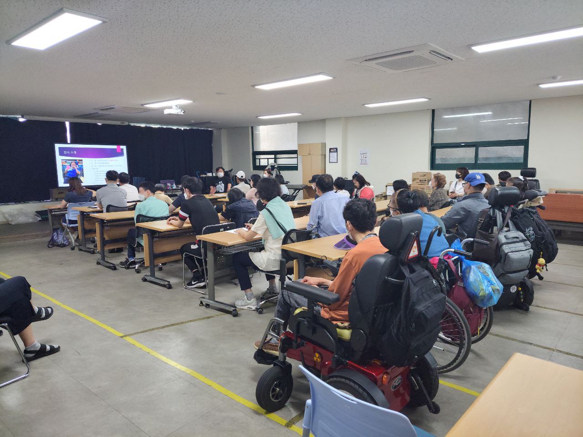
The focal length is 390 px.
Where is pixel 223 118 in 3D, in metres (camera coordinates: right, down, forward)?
(-1.72, -2.54, 9.88)

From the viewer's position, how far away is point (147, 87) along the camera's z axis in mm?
5660

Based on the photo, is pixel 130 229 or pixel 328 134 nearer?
pixel 130 229

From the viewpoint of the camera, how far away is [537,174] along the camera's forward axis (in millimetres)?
7613

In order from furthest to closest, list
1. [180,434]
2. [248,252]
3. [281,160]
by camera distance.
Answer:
[281,160], [248,252], [180,434]

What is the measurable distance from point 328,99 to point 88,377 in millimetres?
5780

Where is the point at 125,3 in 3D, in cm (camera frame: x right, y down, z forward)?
(-113, -146, 263)

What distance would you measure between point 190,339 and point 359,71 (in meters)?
3.60

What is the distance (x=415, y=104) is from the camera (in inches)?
313

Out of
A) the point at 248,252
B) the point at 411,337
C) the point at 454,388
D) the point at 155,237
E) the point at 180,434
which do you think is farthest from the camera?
the point at 155,237

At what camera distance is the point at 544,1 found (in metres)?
2.67

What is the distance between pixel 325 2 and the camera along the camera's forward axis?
2645 millimetres

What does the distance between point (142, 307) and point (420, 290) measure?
3.21 m

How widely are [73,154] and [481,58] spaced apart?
9.71 m

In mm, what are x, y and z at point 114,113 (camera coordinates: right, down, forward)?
(-4004, -2379, 8766)

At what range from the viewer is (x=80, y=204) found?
663 centimetres

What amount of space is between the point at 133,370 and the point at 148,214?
271 centimetres

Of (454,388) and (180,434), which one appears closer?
(180,434)

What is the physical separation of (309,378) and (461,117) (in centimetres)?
860

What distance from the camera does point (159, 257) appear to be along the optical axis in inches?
202

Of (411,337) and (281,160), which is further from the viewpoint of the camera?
(281,160)

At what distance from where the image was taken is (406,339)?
1735 mm

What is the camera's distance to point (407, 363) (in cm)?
194
